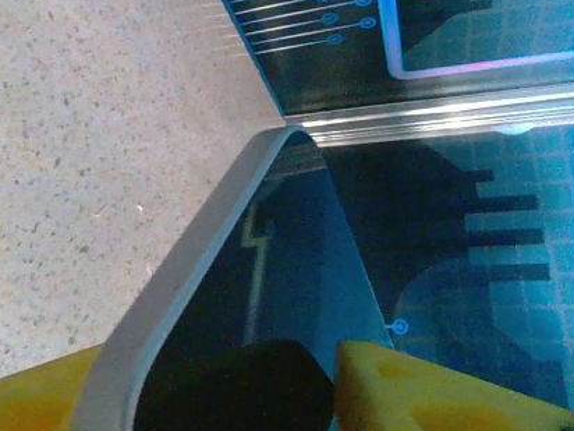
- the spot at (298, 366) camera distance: 9.8 cm
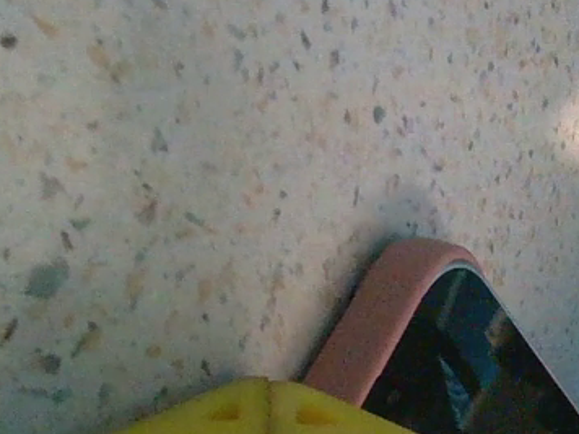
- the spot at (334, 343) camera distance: 10.5 cm
